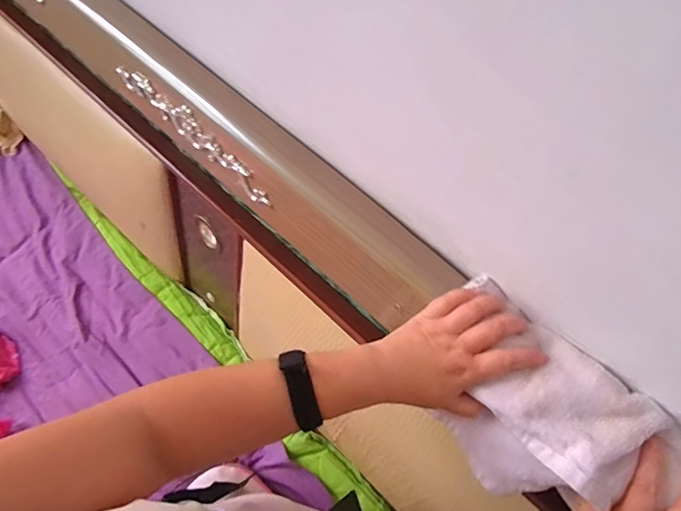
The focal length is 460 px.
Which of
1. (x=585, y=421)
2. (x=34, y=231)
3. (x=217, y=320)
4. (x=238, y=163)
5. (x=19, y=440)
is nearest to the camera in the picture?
(x=19, y=440)

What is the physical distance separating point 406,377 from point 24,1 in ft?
3.366

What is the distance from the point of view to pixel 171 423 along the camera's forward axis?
332mm

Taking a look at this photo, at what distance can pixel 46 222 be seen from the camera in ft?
3.619

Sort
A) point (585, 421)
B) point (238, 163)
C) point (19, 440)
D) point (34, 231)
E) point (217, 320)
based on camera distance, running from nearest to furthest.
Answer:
point (19, 440) → point (585, 421) → point (238, 163) → point (217, 320) → point (34, 231)

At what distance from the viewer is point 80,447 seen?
0.298 meters

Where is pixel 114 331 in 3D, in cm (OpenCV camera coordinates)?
(-48.4, 16.3, 99.4)

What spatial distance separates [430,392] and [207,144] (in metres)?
0.391

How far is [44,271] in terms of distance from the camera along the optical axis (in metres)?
1.086

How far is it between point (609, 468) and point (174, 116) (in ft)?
1.990

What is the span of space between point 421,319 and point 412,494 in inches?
14.62

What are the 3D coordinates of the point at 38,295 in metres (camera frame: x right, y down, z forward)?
(-0.674, 0.090, 1.038)

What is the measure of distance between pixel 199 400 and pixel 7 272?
1020 mm

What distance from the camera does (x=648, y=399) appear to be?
39.0cm

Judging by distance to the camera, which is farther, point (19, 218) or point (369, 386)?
point (19, 218)

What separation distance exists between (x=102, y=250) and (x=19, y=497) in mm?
869

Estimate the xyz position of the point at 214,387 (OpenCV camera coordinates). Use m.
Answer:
(-0.096, 0.101, 0.354)

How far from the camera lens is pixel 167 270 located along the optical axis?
1.019m

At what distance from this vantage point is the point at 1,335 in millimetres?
1013

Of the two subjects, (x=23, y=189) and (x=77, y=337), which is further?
(x=23, y=189)

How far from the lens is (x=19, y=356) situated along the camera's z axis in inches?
39.60

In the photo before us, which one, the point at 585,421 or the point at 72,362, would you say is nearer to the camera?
the point at 585,421

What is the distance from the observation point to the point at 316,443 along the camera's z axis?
874 millimetres
